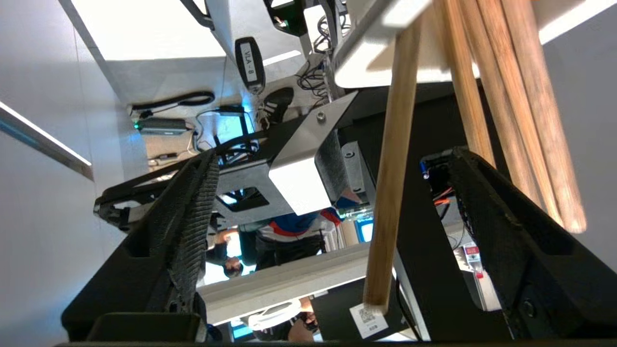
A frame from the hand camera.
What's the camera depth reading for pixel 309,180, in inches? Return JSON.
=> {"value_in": 13.3}
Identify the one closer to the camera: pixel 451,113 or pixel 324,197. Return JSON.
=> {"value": "pixel 451,113"}
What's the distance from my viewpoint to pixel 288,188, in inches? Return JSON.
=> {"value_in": 13.8}
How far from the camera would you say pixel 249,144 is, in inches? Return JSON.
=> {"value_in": 13.1}
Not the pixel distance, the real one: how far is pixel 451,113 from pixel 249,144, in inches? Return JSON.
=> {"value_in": 8.0}
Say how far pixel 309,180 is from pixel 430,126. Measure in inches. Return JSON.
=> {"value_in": 5.2}
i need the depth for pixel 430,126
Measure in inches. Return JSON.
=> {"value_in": 11.5}
